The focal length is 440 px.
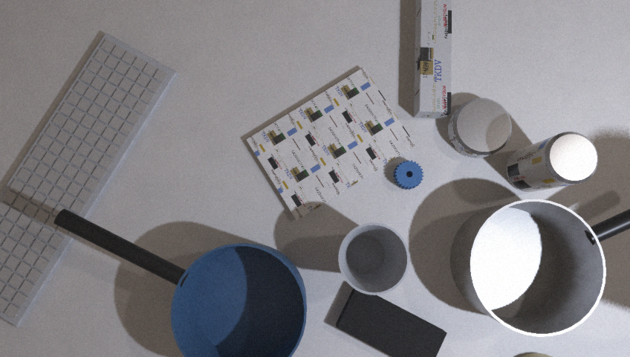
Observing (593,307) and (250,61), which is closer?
(593,307)

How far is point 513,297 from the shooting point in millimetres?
640

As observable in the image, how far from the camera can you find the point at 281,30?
0.694m

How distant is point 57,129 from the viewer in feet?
2.166

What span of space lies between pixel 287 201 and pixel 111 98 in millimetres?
309

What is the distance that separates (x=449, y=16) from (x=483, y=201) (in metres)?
0.278

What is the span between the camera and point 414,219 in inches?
25.92

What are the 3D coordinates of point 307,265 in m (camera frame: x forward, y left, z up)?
(0.651, 0.010, -0.127)

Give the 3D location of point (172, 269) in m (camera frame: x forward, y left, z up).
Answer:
(0.558, 0.179, -0.115)

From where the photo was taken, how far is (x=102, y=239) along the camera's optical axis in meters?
0.544

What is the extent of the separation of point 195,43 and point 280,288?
39.8cm

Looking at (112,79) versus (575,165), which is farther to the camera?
(112,79)

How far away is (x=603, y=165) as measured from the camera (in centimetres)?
66.6

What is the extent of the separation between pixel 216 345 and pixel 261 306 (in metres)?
0.083

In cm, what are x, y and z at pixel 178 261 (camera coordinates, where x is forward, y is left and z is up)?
(65.3, 20.1, -12.2)

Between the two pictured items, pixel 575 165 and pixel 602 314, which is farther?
pixel 602 314

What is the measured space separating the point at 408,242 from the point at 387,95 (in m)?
0.225

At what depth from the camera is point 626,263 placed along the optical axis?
64.9 centimetres

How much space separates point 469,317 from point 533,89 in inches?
14.12

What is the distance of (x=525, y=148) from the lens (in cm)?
62.7

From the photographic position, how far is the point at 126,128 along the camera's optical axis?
66.0 centimetres
